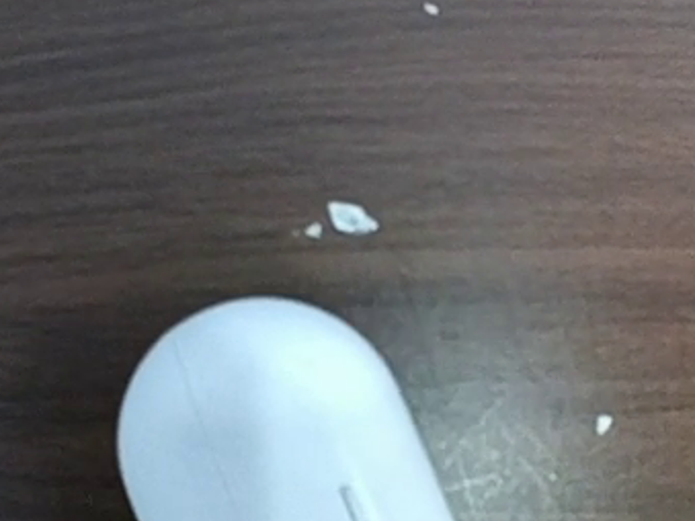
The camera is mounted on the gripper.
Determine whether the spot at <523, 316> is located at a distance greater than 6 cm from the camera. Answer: Yes
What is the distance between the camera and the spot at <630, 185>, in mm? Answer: 121
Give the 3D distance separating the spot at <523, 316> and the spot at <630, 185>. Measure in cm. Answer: 3.4
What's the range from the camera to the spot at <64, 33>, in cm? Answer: 12.3
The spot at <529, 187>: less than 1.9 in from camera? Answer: No
